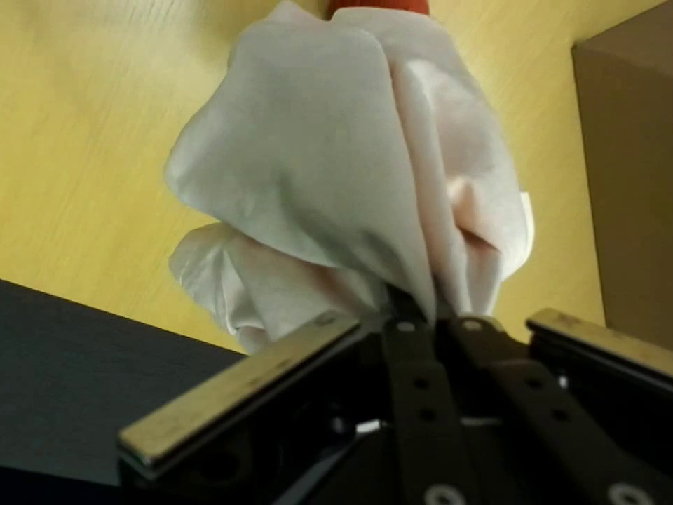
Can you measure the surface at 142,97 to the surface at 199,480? 456 millimetres
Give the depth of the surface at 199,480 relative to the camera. 84 millimetres
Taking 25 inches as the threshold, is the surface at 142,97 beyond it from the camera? No
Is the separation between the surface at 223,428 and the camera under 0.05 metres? No
